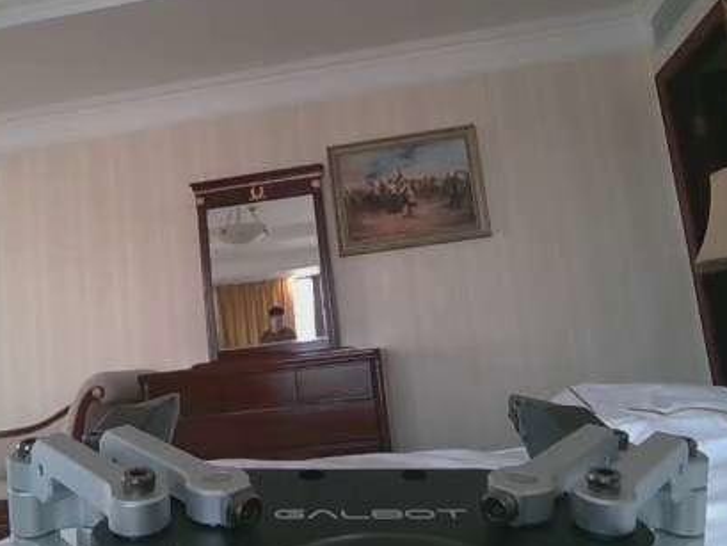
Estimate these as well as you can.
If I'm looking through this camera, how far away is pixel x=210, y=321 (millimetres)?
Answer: Maybe 3643 millimetres.
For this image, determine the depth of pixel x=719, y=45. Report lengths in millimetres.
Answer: Somewhere near 3022 millimetres.
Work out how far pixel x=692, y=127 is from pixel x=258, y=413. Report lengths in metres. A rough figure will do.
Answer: Roughly 2.46 metres in a straight line.
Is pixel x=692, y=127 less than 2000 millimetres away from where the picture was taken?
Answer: no
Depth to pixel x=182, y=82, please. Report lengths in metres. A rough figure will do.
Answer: Roughly 3.78 metres.
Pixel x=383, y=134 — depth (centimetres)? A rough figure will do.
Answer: About 372 centimetres.
